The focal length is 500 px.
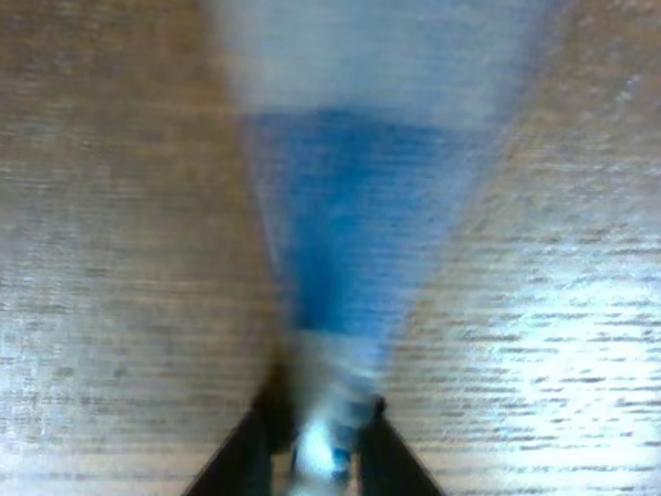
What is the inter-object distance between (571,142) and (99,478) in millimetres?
109

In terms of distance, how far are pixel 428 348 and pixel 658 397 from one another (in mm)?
50

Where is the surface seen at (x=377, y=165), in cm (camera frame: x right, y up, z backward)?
(0.7, 1.3, -7.7)

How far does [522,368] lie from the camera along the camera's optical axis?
0.094 m

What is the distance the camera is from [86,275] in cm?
8.2

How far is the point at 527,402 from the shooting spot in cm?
9.8

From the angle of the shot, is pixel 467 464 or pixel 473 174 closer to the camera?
pixel 473 174

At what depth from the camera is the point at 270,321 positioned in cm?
8.6

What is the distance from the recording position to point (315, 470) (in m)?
0.095

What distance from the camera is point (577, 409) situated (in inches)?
3.90

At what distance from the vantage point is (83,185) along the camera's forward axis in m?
0.076

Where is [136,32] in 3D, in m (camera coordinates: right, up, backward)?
(-0.027, 0.029, -0.068)

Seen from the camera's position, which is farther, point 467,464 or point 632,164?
point 467,464

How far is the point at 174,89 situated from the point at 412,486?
2.51 inches

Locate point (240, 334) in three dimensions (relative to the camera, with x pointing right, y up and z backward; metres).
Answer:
(-0.016, -0.016, -0.088)

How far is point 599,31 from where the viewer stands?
71 millimetres

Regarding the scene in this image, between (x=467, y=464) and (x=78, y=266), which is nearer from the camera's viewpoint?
(x=78, y=266)

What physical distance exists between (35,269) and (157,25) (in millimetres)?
45

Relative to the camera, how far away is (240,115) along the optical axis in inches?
2.86

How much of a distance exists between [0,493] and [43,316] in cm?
4.8

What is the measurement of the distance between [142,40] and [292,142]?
25 millimetres
